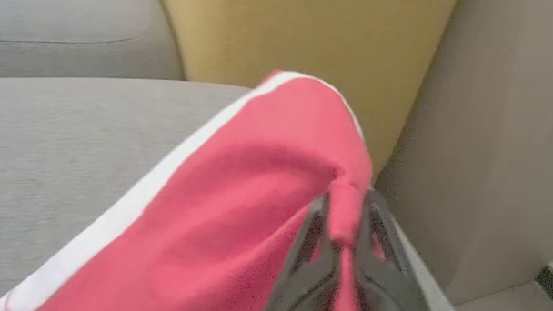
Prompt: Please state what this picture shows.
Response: The picture shows a gripper holding up a piece of cloth in front of what appears to be upholstered furniture.

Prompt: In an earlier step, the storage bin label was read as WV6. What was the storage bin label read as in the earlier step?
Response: WV6

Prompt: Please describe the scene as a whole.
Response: A grey gripper is pinching a piece of red or pinkish fabric with a white border. Behind it are a grey upholstered surface and a yellow cushion-like object, with another greyish surface on the right.

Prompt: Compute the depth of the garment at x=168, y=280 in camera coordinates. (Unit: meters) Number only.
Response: 0.115

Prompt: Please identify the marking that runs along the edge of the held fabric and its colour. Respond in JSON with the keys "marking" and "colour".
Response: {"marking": "band", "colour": "white"}

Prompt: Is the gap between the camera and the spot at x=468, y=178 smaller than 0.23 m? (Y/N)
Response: N

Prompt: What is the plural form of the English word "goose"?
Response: Geese

